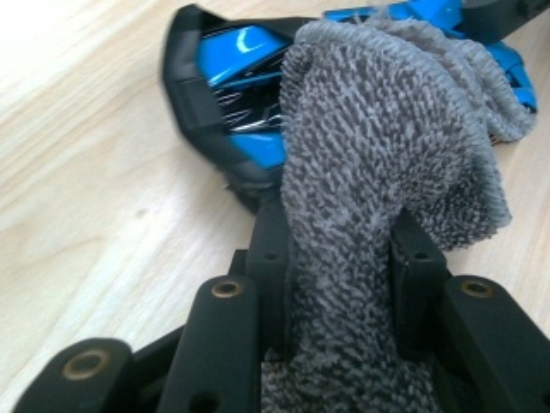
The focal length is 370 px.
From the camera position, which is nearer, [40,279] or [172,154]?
[40,279]

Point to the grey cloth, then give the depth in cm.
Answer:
(377, 147), 7.8 cm

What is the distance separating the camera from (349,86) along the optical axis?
0.261 ft

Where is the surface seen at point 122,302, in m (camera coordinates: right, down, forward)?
(-0.047, 0.030, 0.118)

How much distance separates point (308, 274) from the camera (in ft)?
0.260

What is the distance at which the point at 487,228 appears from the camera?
0.094m

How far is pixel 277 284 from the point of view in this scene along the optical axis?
7.2 centimetres

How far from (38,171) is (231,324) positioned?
10.5 centimetres

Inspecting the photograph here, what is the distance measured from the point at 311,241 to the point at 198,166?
72 mm

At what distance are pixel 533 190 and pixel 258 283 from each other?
0.472 feet

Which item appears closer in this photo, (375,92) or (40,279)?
(375,92)

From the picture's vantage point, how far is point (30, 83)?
140 mm

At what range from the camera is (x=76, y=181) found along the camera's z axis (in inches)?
5.11

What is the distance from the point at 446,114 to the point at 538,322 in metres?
0.104

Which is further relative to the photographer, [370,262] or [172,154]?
[172,154]

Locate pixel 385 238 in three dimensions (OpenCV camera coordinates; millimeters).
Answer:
(24, 7, 79)

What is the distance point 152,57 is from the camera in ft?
0.498

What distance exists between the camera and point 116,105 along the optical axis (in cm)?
14.2
